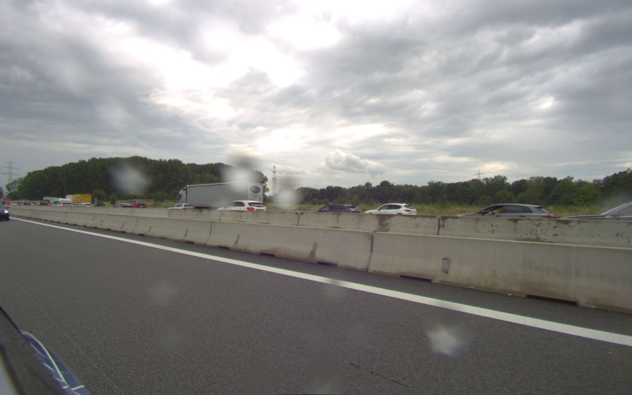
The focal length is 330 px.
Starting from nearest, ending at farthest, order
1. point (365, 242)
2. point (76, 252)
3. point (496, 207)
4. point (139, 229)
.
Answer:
point (365, 242) → point (76, 252) → point (139, 229) → point (496, 207)

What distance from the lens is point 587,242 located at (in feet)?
25.7

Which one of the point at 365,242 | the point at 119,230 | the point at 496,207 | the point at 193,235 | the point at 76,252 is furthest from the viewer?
the point at 496,207

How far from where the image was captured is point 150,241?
484 inches

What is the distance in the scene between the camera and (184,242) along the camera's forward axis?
11383mm

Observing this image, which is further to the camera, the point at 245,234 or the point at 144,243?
the point at 144,243

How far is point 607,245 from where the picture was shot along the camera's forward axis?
7590 mm

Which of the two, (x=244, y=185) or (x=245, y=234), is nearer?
(x=245, y=234)

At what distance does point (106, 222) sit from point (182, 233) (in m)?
8.06

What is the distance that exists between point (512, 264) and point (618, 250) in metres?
4.51

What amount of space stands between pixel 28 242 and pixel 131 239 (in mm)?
3728

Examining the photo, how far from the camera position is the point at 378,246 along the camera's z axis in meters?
6.56

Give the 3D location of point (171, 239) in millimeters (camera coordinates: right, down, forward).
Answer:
(-5130, 1548, 12078)

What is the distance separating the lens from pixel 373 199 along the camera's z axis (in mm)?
74568

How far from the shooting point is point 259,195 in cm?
3845

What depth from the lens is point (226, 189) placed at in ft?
134

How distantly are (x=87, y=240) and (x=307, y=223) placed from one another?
8799mm

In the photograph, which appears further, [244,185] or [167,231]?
[244,185]

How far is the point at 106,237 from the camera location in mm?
13923

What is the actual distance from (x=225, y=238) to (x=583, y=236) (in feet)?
30.9

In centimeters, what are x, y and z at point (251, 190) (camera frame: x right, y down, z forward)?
(-684, -67, 3766)

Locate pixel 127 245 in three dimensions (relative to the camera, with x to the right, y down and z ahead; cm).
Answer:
(-626, 164, 1120)

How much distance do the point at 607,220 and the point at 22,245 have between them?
17.8 meters
